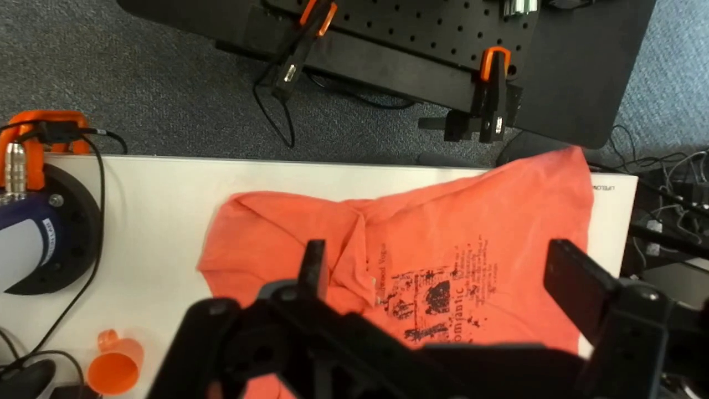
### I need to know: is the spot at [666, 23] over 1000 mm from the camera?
yes

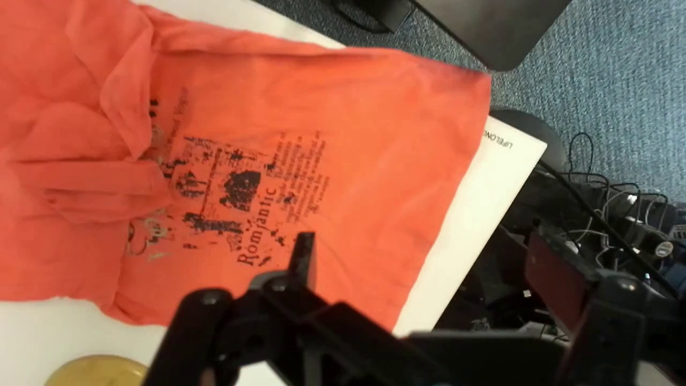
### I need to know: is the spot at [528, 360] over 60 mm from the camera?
yes

